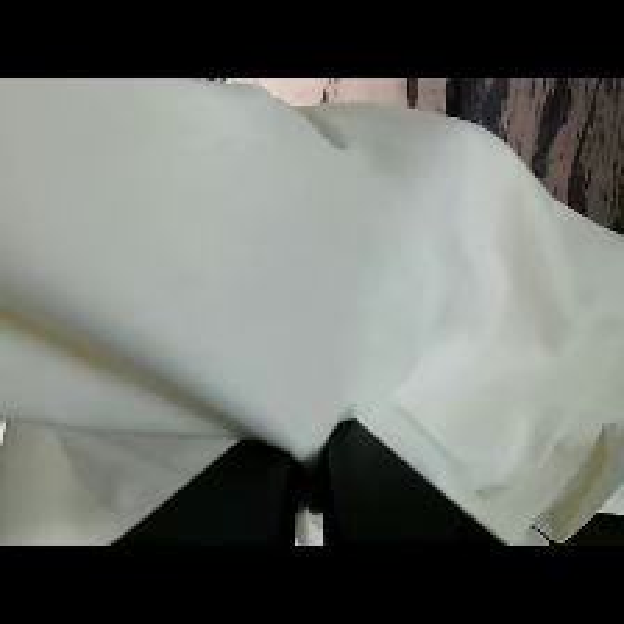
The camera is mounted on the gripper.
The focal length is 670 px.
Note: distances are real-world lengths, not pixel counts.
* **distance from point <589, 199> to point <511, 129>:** 9.4 cm
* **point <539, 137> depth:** 40.0 cm
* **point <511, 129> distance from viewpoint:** 38.6 cm
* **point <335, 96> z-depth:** 31.9 cm
